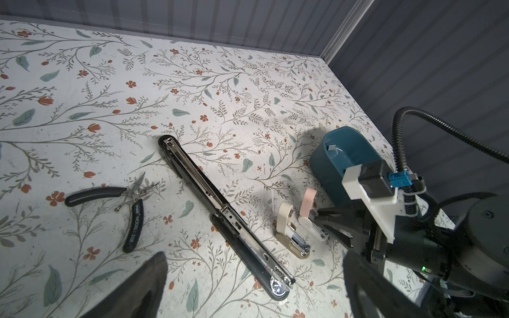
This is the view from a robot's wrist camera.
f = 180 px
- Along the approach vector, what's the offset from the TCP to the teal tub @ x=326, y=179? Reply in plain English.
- For the fingertips to be even with the teal tub @ x=326, y=179, the arm must advance 0.254 m.
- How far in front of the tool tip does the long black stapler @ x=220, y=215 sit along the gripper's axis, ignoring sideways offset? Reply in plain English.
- The along-axis distance from the fingertips to the long black stapler @ x=220, y=215 works out to 0.135 m.
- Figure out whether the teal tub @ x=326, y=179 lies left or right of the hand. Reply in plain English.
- To center on the teal tub @ x=326, y=179, the arm must translate right.
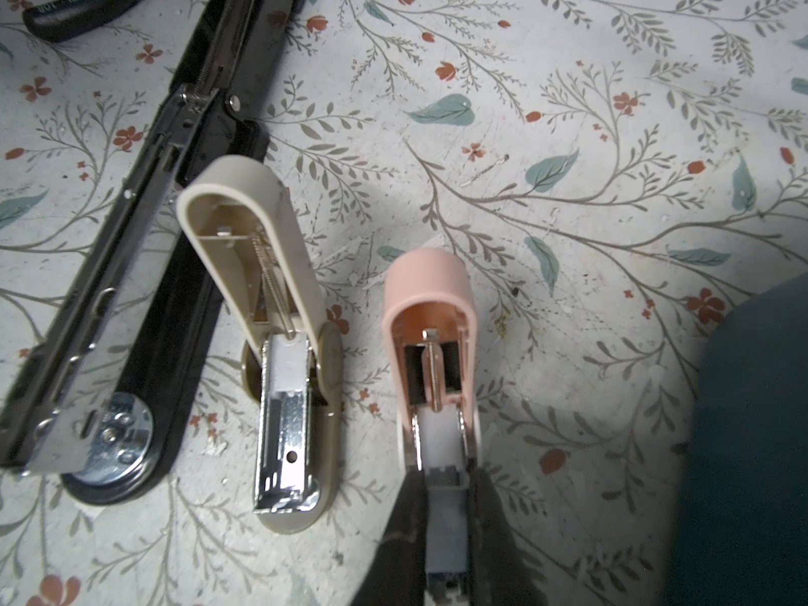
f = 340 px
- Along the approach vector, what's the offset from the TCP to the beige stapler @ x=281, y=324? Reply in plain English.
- For the fingertips to be even with the beige stapler @ x=281, y=324, the arm must advance 0.038 m.
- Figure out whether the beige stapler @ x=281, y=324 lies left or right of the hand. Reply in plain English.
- To center on the beige stapler @ x=281, y=324, the arm must translate left.
